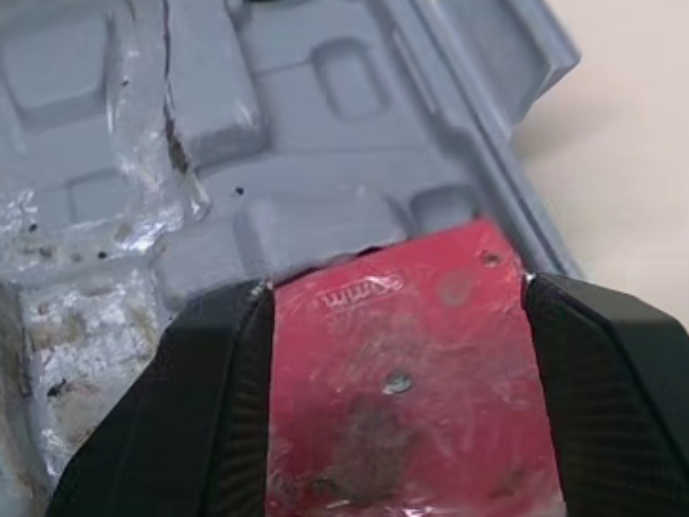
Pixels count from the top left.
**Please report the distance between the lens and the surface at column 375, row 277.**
roughly 0.138 metres

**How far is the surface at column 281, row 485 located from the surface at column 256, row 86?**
roughly 0.093 metres

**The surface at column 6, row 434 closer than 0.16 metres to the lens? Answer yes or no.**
yes

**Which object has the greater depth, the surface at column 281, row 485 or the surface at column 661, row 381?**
the surface at column 281, row 485

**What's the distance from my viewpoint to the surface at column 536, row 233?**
roughly 0.147 metres

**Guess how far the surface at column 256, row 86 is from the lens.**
roughly 0.172 metres

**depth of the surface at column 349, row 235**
roughly 0.145 metres

